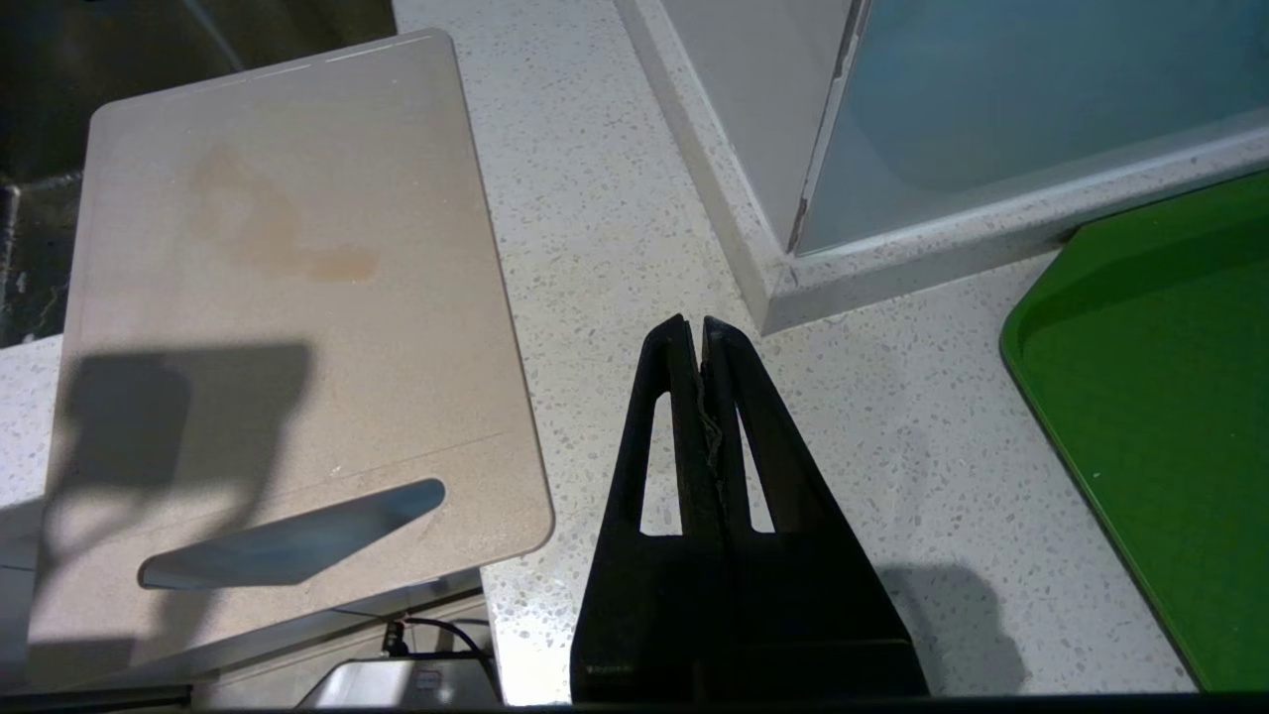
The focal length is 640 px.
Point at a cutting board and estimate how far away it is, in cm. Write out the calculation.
Location: (288, 298)
Endpoints: (56, 400), (507, 302)
Size in the image = √((507 - 56)² + (400 - 302)²) = 462 px
Actual size ≈ 27.3 cm
Depth = focal length · actual size / size in the image = 640 · 27.3 / 462 = 37.8 cm
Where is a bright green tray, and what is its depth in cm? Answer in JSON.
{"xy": [1159, 396], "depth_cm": 34.4}
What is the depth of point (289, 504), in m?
0.346
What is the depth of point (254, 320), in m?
0.394
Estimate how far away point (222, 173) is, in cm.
44.4
